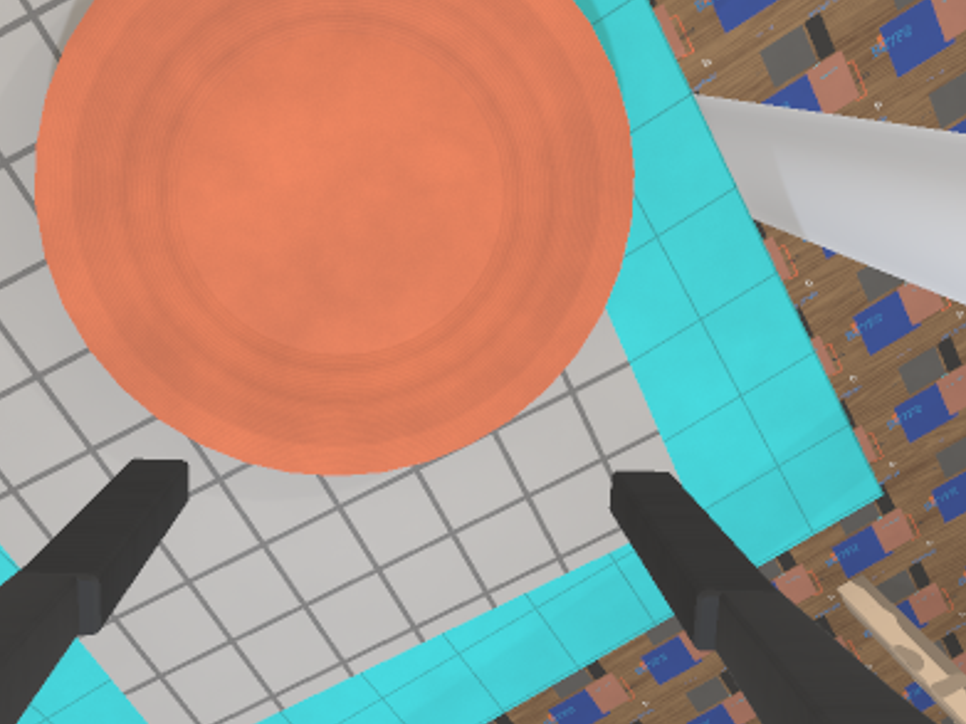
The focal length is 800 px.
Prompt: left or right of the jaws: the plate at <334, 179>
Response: left

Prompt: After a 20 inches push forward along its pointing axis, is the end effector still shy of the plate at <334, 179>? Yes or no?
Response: no

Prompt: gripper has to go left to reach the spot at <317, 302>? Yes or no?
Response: yes

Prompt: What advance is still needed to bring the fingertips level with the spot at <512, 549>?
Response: approx. 0.260 metres

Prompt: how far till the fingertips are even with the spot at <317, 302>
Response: approx. 0.223 metres

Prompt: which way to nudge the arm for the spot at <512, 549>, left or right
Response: right

